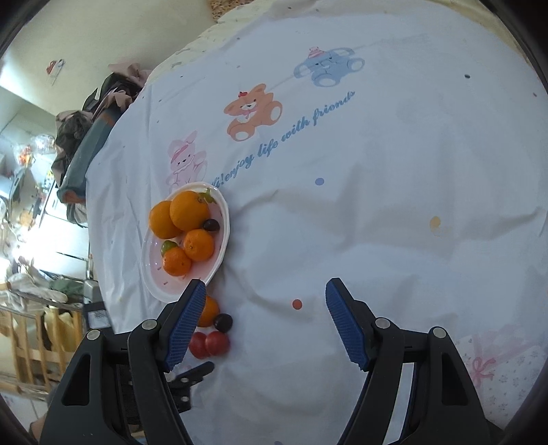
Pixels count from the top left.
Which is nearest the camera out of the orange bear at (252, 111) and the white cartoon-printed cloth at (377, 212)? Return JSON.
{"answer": "white cartoon-printed cloth"}
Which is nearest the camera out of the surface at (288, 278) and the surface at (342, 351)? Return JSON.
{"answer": "surface at (342, 351)"}
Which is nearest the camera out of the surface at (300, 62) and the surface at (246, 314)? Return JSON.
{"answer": "surface at (246, 314)"}
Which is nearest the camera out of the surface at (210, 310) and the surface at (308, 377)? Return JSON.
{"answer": "surface at (308, 377)"}
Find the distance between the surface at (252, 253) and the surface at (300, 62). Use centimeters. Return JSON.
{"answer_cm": 36.0}
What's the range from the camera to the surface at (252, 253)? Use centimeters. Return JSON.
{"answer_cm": 25.1}
